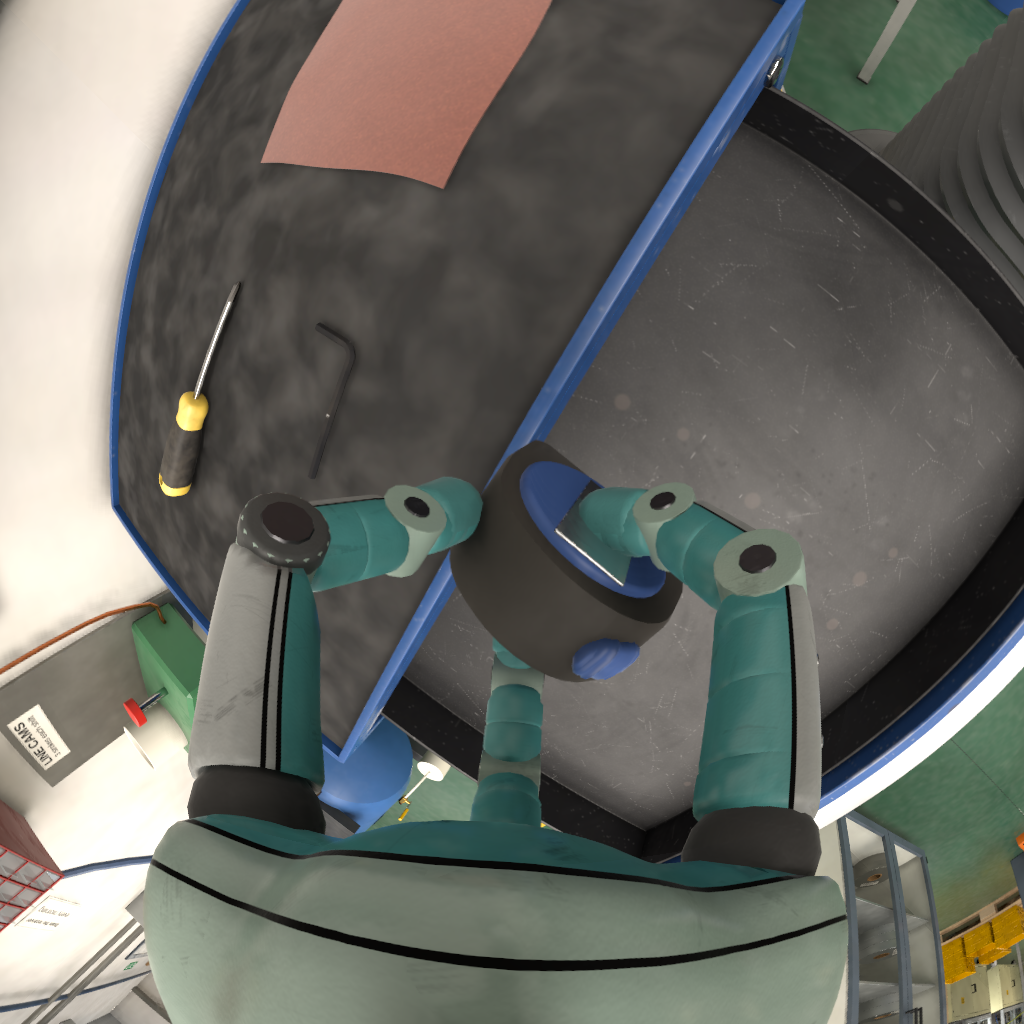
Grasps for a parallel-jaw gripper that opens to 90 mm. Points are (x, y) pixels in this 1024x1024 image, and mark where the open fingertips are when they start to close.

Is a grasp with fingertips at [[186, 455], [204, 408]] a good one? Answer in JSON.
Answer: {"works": false, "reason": "too_narrow"}

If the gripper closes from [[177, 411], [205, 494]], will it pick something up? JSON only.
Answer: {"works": true}

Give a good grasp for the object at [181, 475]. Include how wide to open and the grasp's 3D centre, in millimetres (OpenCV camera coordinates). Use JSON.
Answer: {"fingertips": [[192, 380], [216, 409]], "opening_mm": 43, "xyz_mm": [-246, -94, 294]}

